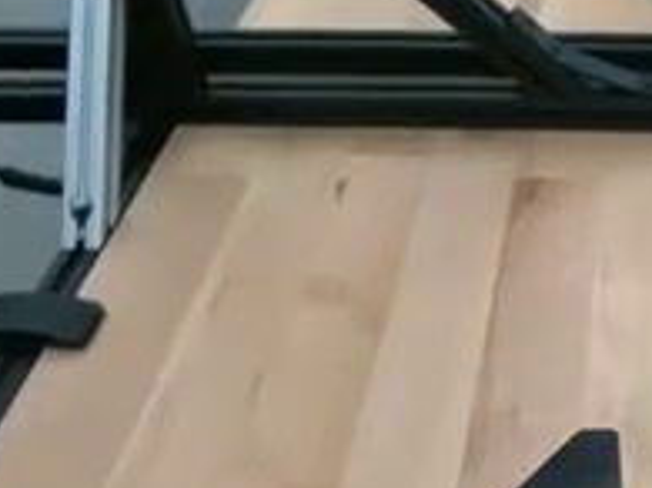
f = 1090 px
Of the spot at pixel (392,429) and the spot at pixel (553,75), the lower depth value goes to the spot at pixel (392,429).
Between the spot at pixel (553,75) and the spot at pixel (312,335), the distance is twenty centimetres.
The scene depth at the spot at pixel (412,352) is forty-eight centimetres.
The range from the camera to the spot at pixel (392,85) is sixty-two centimetres.
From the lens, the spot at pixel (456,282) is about fifty-one centimetres away.
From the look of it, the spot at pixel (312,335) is fifty centimetres from the camera.
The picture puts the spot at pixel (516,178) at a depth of fifty-six centimetres.
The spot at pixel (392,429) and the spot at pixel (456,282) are nine centimetres apart.
